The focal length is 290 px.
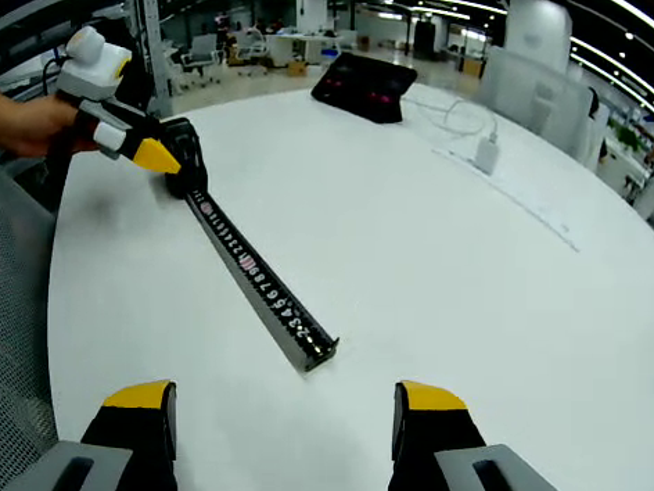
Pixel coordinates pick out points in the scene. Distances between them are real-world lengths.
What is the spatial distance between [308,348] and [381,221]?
0.16 metres

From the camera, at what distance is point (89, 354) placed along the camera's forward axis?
155 millimetres

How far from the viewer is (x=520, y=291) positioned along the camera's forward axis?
0.23 meters

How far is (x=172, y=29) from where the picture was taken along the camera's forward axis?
3.85m

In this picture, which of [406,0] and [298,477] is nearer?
[298,477]

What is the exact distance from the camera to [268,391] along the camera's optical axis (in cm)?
16.4

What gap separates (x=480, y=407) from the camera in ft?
0.53

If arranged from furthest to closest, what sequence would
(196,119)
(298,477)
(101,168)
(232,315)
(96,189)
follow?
(196,119) > (101,168) > (96,189) > (232,315) > (298,477)

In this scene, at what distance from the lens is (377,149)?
0.41 m

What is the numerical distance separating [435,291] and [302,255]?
0.384ft

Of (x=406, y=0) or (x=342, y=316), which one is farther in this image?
(x=406, y=0)

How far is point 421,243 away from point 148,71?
3.748 feet

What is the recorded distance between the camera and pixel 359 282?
23.4 centimetres

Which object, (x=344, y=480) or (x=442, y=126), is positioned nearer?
(x=344, y=480)

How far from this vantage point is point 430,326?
20.7cm

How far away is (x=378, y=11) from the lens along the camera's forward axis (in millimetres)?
4431

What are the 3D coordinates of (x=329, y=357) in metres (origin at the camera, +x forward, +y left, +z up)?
(0.184, -0.003, -0.073)

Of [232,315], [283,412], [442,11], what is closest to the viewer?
[283,412]

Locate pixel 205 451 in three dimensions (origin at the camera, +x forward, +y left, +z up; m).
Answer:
(0.129, 0.065, -0.121)

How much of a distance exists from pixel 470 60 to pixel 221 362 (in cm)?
593.8

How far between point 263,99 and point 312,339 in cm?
58.5

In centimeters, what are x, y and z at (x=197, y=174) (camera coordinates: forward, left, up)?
(30.6, 14.7, 8.2)

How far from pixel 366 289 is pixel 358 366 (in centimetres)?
6.6
